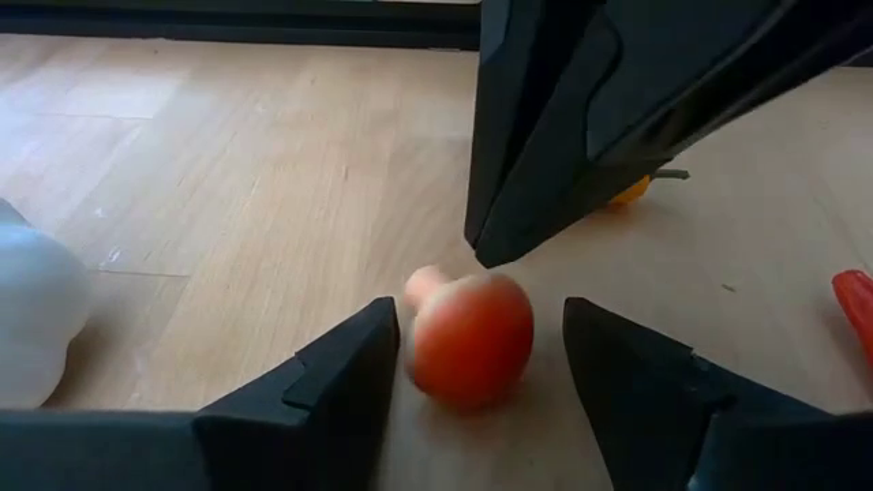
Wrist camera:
To stop the red pepper located at x=850, y=278 from being pushed sideways into the small toy mushroom located at x=471, y=343, which side of the red pepper located at x=850, y=278 should a stopper go on, right or left, as the camera sees it? left
Which way should the red pepper located at x=850, y=278 slide to reach the nearer side edge of the photo, left or right? right
